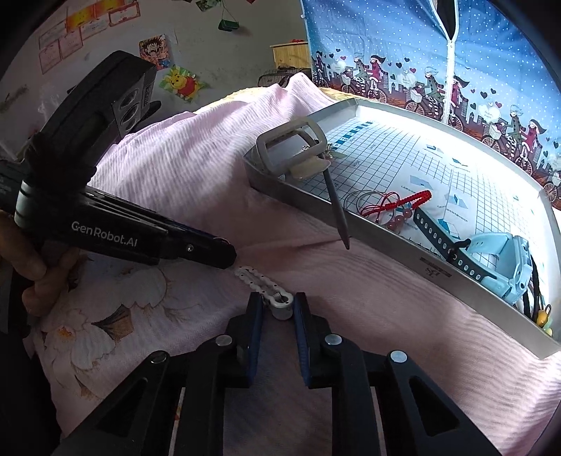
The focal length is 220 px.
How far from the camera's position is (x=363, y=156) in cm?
21.4

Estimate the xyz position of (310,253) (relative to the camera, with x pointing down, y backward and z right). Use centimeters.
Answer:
(0.6, -14.6, 2.3)

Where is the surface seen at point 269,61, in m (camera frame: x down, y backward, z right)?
(-1.948, -1.685, -0.080)

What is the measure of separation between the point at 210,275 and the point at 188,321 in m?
0.039

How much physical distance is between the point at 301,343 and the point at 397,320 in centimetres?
6.5

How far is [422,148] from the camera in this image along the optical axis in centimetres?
21.3

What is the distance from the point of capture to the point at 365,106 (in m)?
0.274

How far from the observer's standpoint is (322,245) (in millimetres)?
149

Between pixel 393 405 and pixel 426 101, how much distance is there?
1003mm

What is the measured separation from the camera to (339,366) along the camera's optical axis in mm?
64

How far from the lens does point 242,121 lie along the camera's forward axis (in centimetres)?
29.0

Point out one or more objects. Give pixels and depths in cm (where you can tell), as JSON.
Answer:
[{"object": "tray", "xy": [386, 239], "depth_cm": 12.2}, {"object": "white bracelet", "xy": [263, 284]}]

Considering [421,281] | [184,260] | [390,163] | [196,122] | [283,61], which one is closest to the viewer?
[421,281]

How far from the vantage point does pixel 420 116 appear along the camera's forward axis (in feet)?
0.732

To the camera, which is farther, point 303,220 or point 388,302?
point 303,220

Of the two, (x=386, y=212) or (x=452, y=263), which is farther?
(x=386, y=212)

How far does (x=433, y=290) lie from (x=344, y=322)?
0.067 m

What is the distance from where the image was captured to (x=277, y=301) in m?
0.118
